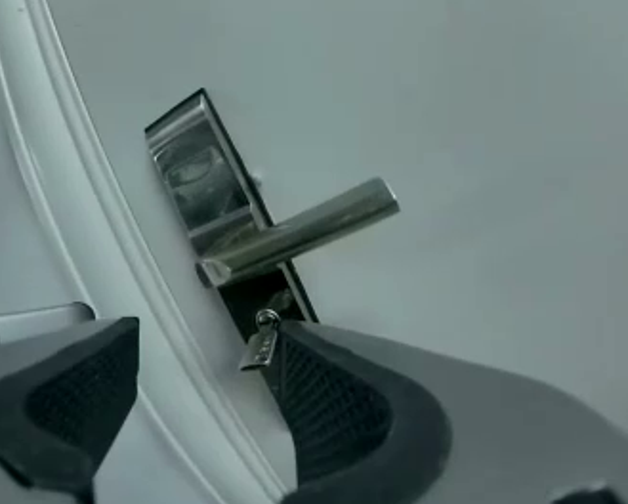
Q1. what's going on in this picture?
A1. a gripper with two dark, textured fingers is close to a shiny metal lever handle on a dark-edged plate, with what looks like a small key sticking out near the bottom of the plate.

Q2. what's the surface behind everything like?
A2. it's a plain, smooth pale grey surface, with a raised, ridged edge running down the left side.

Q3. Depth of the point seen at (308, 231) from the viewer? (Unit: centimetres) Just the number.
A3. 15.8

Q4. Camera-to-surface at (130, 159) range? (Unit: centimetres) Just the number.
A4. 21.9

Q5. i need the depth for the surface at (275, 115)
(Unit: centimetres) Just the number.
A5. 19.6

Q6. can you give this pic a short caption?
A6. a gripper reaching toward a shiny metal lever handle with a key in the lock below it.

